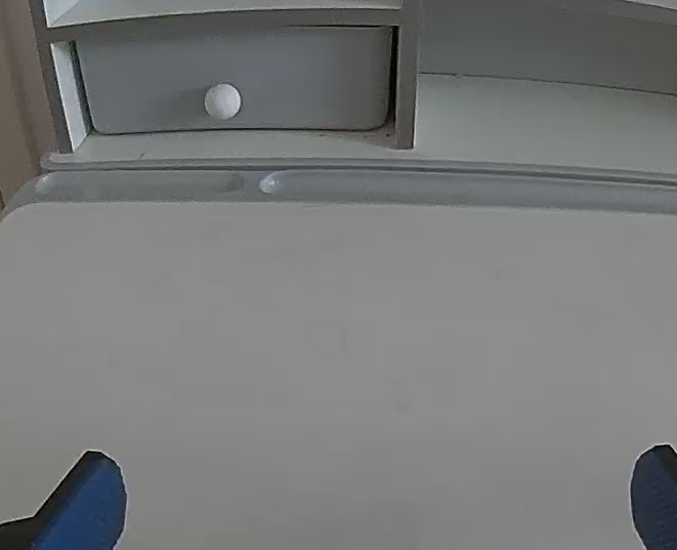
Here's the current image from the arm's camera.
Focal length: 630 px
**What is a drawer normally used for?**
A drawer is normally used for storing small items.

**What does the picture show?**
A pale desk with a grey drawer and open shelf compartments at the back, seen between two blue gripper fingertips.

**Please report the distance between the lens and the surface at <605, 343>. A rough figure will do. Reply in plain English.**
Approximately 29 cm.

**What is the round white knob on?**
The round white knob is on the front of the grey drawer.

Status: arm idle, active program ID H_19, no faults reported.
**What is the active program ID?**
The active program ID is H_19.

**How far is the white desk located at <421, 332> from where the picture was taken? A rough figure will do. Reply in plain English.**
The white desk located at <421, 332> sits about 30 cm away.

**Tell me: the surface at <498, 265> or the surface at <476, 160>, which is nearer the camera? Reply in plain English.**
the surface at <498, 265>

